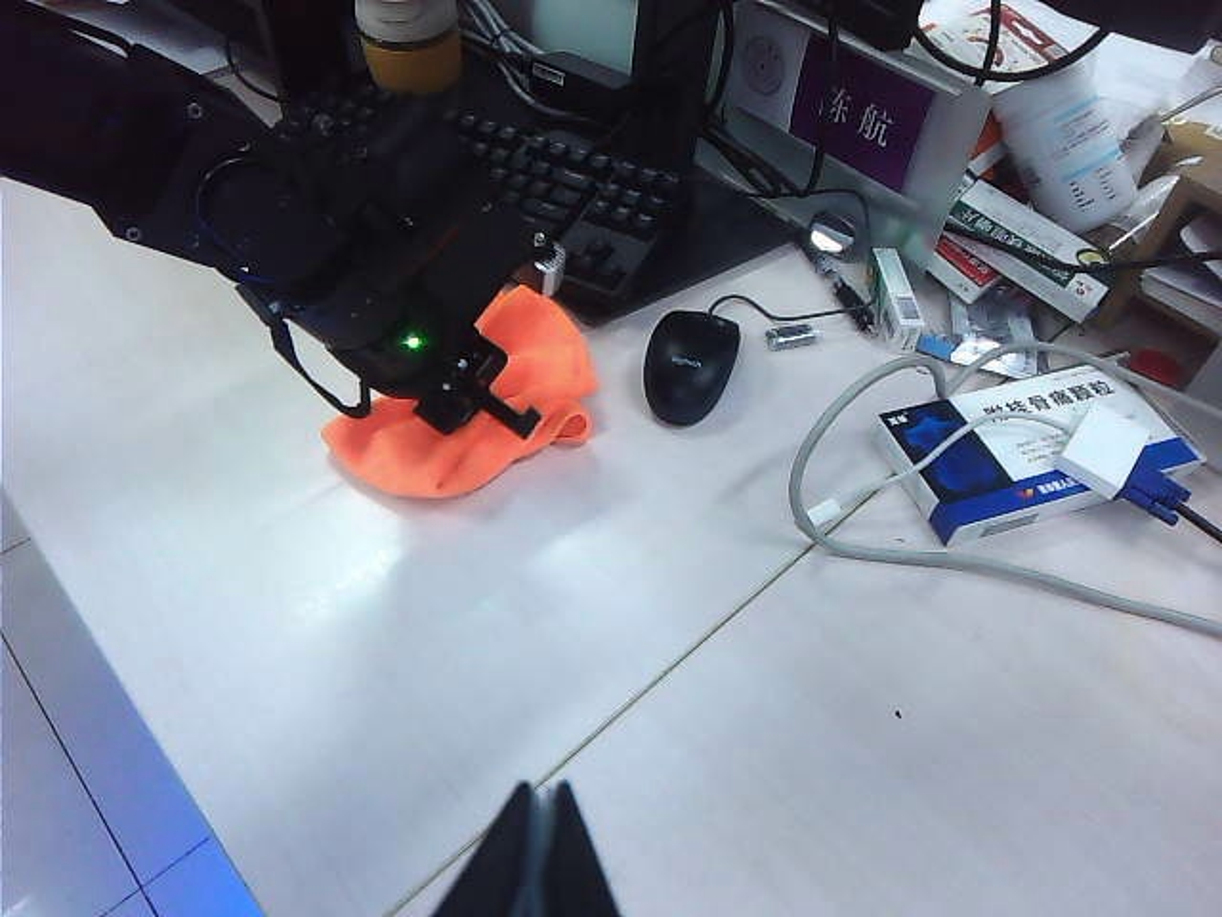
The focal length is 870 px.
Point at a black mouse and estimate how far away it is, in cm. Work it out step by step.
Pixel: (694, 344)
Edge pixels: (645, 353), (727, 381)
Apparent size = sqrt((727 - 645)^2 + (381 - 353)^2) = 87 px
Real size: about 5.9 cm
Distance = focal length * real size / apparent size = 870 * 5.9 / 87 = 59.0 cm
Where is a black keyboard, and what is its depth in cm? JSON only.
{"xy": [613, 209], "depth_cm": 66.7}
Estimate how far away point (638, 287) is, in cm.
66.7
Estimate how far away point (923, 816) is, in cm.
43.1
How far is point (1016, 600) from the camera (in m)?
0.52
